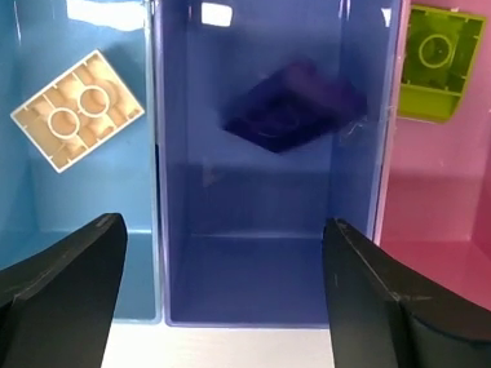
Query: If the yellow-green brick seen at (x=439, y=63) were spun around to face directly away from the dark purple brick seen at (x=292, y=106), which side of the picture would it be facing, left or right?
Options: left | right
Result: right
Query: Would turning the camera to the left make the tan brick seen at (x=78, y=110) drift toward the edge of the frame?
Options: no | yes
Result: no
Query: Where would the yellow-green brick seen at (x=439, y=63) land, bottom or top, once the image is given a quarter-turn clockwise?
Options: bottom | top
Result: bottom
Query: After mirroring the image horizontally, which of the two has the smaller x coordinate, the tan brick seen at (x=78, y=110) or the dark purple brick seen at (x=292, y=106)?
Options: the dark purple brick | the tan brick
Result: the dark purple brick
